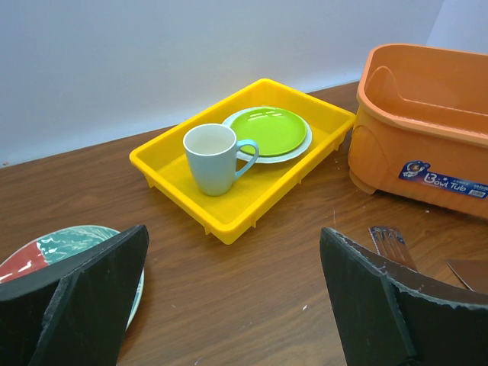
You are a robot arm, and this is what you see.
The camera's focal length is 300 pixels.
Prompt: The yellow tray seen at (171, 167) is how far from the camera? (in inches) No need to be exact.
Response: approximately 22 inches

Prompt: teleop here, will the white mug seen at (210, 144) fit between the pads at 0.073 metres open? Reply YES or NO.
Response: NO

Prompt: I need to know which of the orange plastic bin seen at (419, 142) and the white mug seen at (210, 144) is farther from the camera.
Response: the white mug

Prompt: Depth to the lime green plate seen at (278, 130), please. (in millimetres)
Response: approximately 584 millimetres

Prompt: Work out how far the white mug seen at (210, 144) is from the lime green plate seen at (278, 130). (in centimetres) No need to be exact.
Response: approximately 16 centimetres

